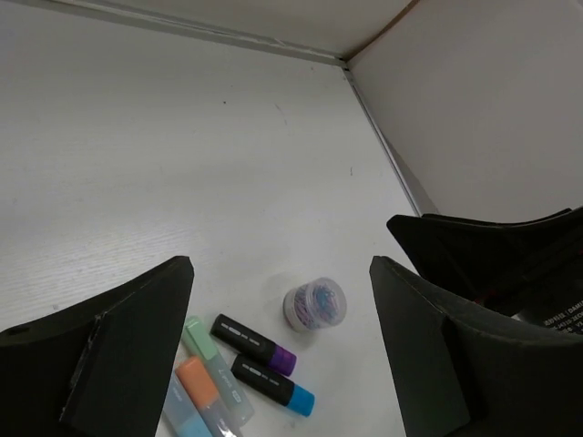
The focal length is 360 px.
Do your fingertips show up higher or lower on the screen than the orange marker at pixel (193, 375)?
higher

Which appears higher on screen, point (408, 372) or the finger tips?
the finger tips

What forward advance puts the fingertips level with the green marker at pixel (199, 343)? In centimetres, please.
4.6 centimetres

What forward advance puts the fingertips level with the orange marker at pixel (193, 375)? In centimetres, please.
1.7 centimetres

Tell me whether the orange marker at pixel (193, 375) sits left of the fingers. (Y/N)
Y

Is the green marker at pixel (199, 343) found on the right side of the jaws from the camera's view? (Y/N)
N

